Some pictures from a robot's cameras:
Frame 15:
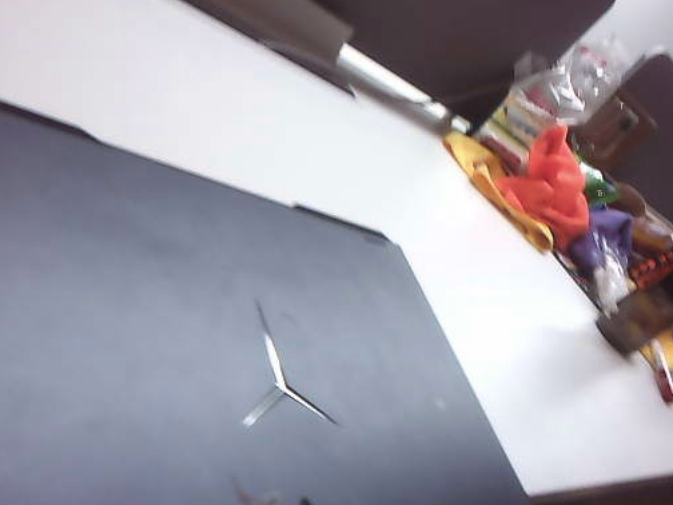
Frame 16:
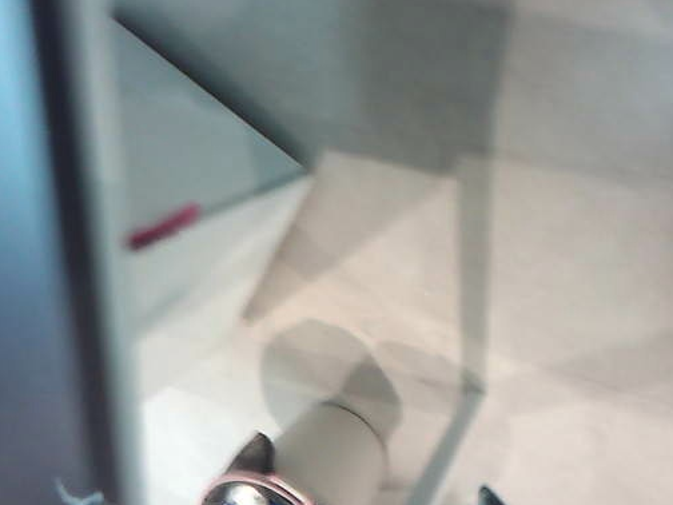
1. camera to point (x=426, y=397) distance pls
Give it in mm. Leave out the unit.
997
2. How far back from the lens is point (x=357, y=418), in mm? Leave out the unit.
1062
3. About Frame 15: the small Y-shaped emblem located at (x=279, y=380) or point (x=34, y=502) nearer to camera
point (x=34, y=502)
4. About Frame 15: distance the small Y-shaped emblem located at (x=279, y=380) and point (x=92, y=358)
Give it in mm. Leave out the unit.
93
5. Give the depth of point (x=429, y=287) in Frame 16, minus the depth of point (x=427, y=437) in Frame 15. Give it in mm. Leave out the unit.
577
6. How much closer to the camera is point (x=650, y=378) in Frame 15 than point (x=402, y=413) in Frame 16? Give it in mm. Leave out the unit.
192
